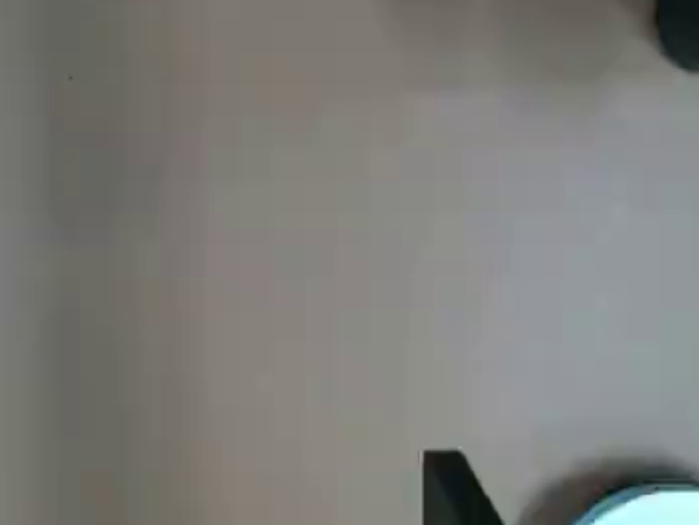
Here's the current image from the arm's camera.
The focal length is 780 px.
Operator: The surface at (262, 292) — depth? In inches, please. A rough figure will do. Number only.
Robot: 25
Operator: Please report the distance between the lens and the surface at (205, 33). In inches, please. A rough figure will do. Number only.
Robot: 23
Operator: What's the distance to the surface at (547, 431) from the camera position? In inches, please. A rough figure will do. Number only.
Robot: 27
Operator: Compute the depth of the surface at (268, 348) in camera coordinates. In inches, please. A rough figure will do. Number only.
Robot: 25
Operator: In three-dimensional space, how far apart are the surface at (424, 296) and the surface at (268, 348)? In inches, please. A rough figure will do. Number only.
Robot: 5
Operator: Please tell me the depth of the surface at (424, 296) as seen from the camera. In inches, please. A rough figure will do. Number only.
Robot: 25
Operator: how far is it the surface at (547, 431) to the surface at (408, 222)
In inches, please. A rough figure will do. Number only.
Robot: 8
